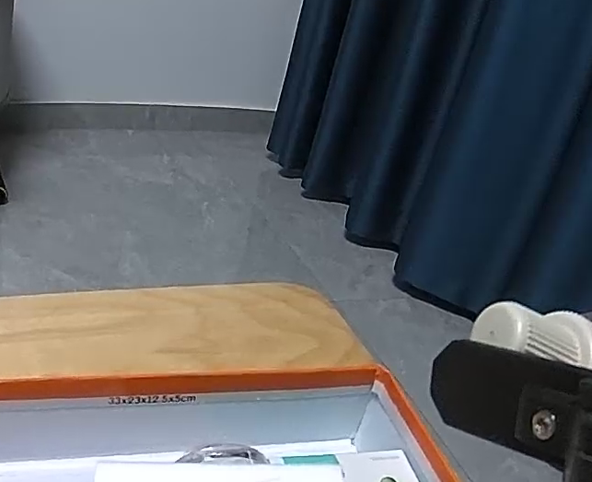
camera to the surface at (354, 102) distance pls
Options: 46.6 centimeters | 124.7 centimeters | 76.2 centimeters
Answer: 124.7 centimeters
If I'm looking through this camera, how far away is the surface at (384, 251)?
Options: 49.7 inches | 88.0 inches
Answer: 49.7 inches
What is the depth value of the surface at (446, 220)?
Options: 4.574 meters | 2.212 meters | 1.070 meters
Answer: 1.070 meters
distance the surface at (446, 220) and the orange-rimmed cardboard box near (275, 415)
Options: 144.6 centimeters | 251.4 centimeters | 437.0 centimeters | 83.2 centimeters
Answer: 83.2 centimeters
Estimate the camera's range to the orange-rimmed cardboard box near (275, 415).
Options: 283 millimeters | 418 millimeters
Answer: 283 millimeters
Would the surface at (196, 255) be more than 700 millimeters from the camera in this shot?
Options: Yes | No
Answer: Yes
